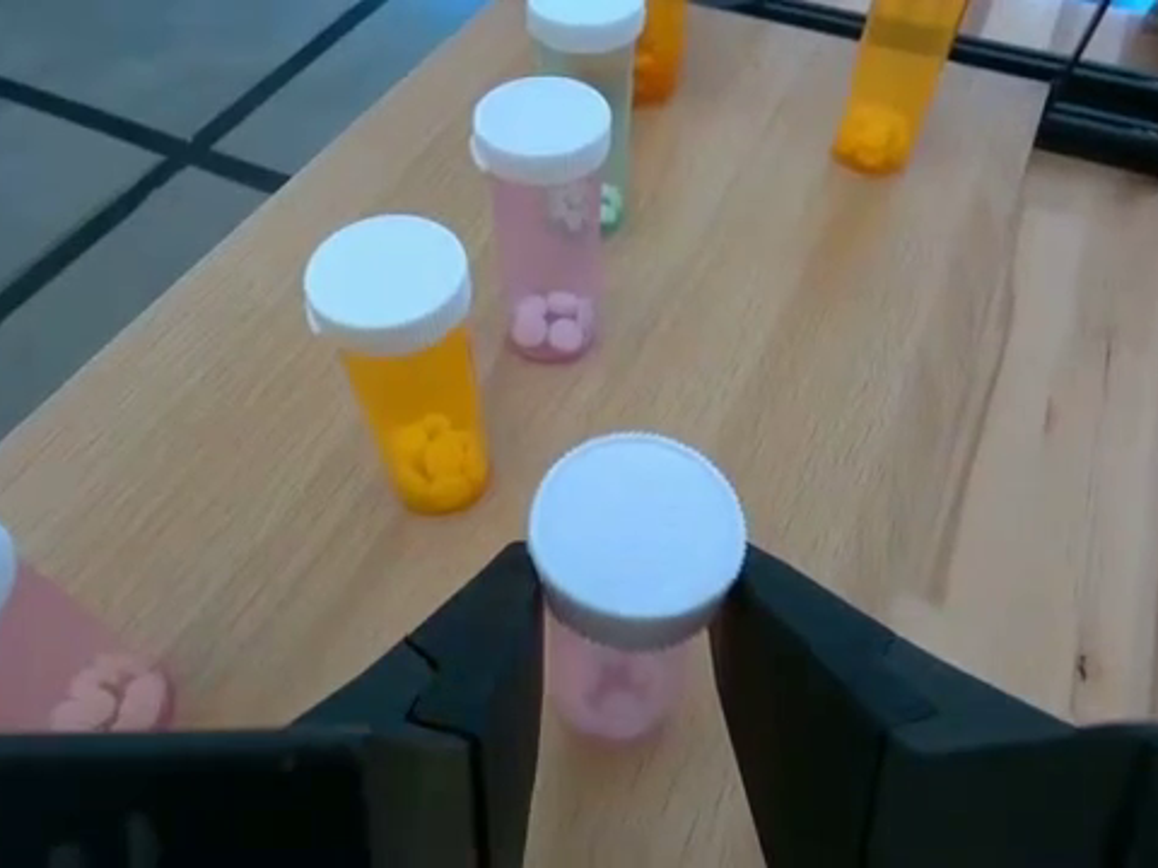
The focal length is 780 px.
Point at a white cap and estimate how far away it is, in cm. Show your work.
Position in the image: (635, 526)
Opposite edges: (529, 541), (744, 541)
Apparent size = 744 − 529 = 215 px
True size ≈ 2.6 cm
Depth = focal length × true size ÷ apparent size = 780 × 2.6 ÷ 215 = 9.4 cm
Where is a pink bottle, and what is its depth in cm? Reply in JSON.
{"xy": [546, 116], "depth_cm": 15.0}
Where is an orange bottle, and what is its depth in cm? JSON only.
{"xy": [657, 51], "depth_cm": 24.3}
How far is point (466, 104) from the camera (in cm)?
25.5
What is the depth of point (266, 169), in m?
1.78
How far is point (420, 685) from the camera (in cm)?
6.5
